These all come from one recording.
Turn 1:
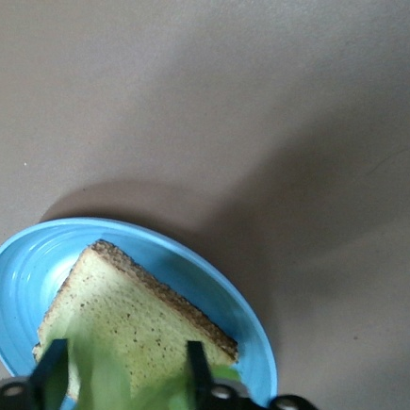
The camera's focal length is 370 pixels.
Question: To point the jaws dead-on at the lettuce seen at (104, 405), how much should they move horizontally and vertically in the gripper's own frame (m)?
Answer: 0.010 left and 0.014 down

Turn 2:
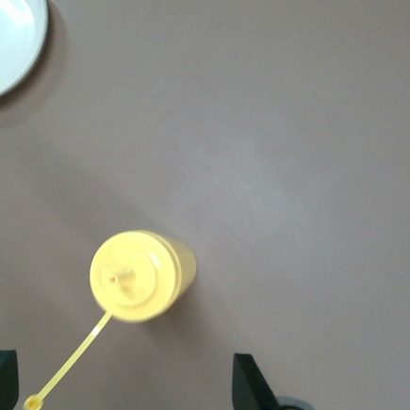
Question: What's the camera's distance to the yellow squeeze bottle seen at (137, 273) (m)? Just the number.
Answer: 0.236

